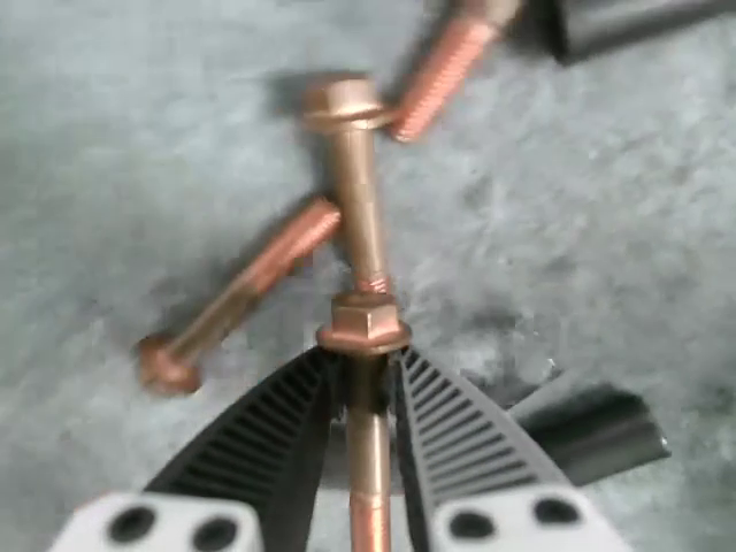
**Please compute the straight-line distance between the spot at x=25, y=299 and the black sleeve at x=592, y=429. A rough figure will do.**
Best guess: 16 cm.

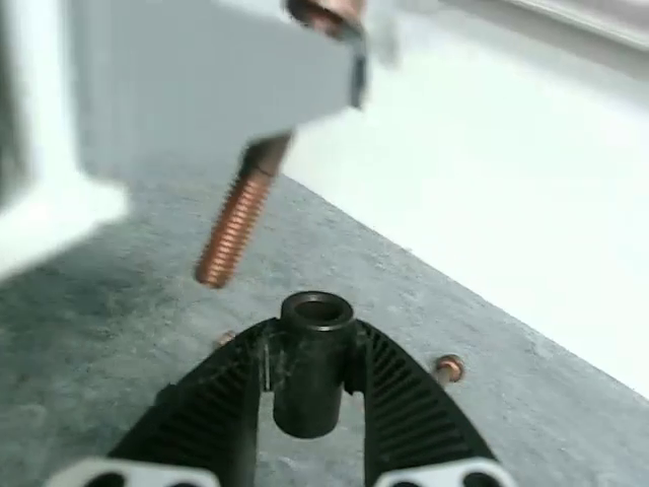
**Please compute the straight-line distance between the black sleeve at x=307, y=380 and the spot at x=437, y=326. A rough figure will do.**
Best guess: 26 cm.

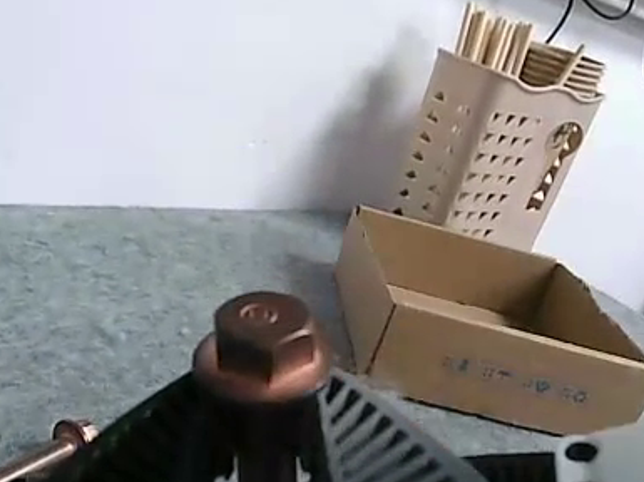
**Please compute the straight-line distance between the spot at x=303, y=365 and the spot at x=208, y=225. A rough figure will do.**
Best guess: 43 cm.

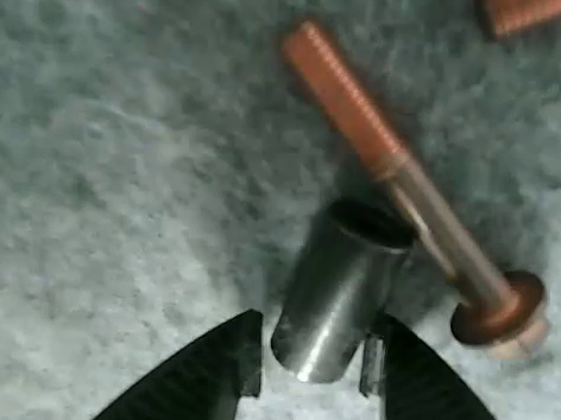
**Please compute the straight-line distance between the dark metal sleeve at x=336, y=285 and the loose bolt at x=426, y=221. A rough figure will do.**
Best guess: 2 cm.

